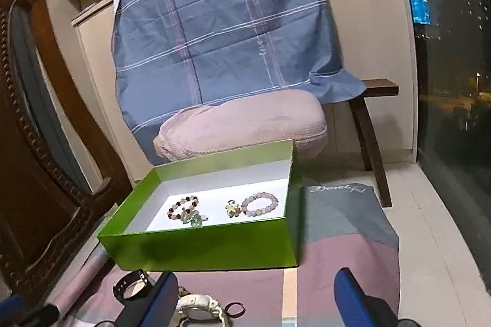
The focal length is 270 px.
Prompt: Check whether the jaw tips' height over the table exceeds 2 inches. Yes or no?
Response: Yes

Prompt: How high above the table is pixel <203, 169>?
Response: Its height is 1.6 inches.

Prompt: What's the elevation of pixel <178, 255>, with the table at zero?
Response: Its height is 1.2 inches.

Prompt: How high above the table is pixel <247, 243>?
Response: It's 1.7 inches up.

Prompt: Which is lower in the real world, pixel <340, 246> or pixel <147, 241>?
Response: It's pixel <340, 246>.

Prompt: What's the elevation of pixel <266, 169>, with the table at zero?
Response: It's 1.0 inches up.

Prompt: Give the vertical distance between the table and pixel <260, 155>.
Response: It's 1.9 inches up.

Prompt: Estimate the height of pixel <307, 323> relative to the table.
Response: Its height is 0.0 inches.

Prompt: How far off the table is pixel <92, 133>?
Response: Its height is 7.2 inches.

